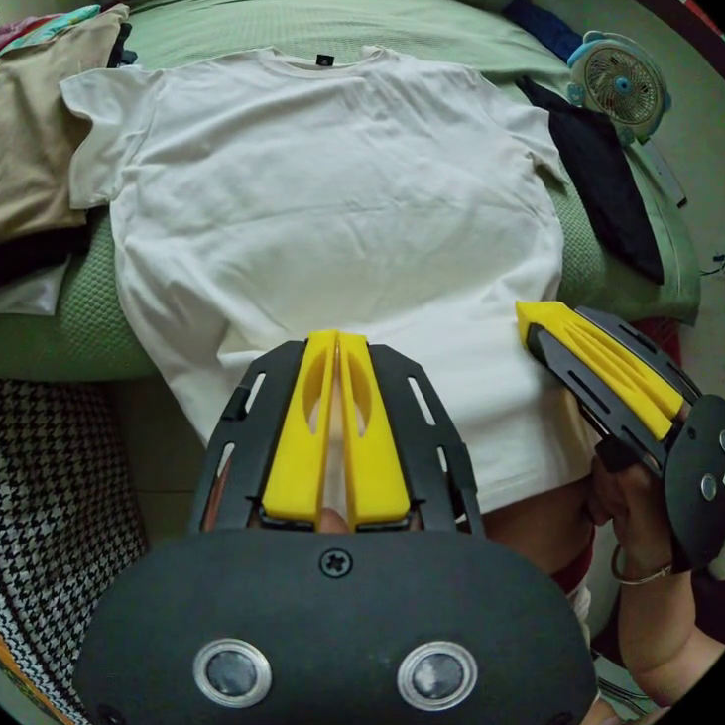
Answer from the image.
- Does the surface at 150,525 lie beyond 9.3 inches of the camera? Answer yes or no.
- yes
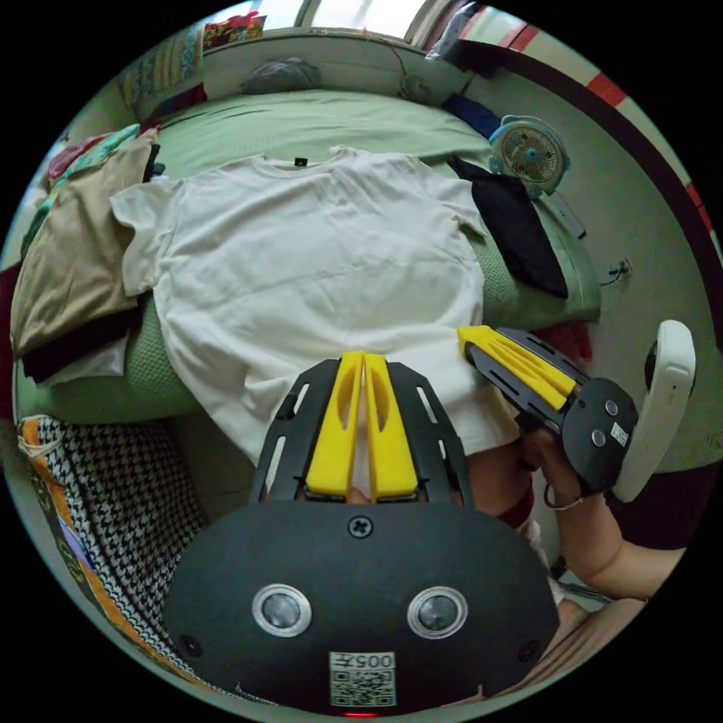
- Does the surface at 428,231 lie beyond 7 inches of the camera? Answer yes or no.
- yes
